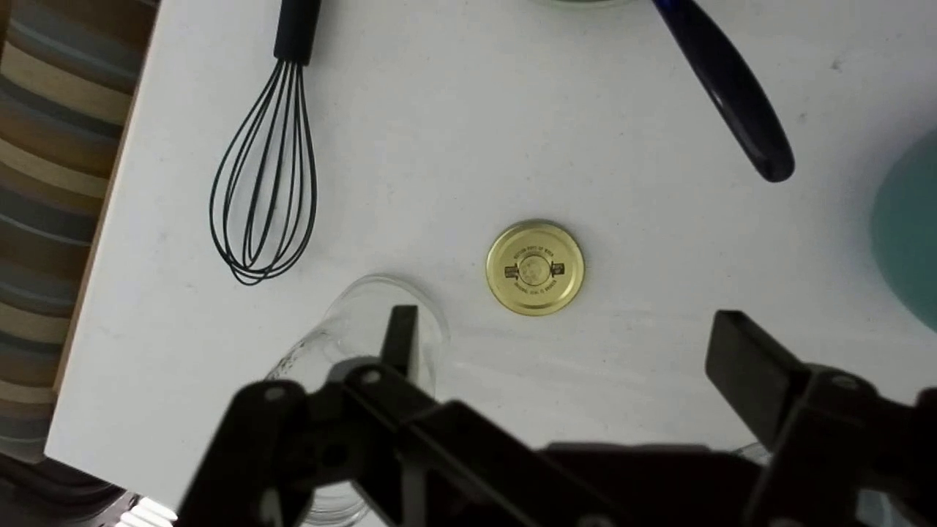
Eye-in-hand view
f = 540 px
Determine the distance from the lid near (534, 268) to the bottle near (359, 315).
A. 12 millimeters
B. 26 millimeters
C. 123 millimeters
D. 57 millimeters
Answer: C. 123 millimeters
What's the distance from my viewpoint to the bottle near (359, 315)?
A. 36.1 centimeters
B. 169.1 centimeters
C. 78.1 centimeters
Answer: A. 36.1 centimeters
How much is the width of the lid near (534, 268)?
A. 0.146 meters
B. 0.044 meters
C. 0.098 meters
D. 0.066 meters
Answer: D. 0.066 meters
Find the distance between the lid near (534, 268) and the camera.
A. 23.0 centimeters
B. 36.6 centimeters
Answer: B. 36.6 centimeters
